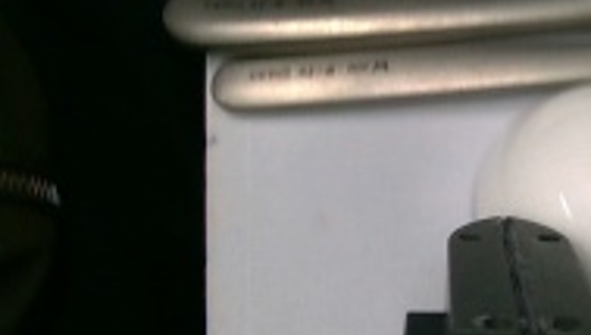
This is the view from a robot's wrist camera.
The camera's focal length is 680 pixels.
the spot at pixel column 479, row 129 depth from viewpoint (centimeters): 12.0
the spot at pixel column 489, row 70 depth (from camera) (centimeters): 12.5
Euclidean distance the spot at pixel column 376, row 123 to the spot at pixel column 417, row 154 (centimeters): 1.1
the spot at pixel column 301, row 230 depth from viewpoint (centimeters): 12.5
the spot at pixel column 476, row 51 camera depth (centimeters): 12.7
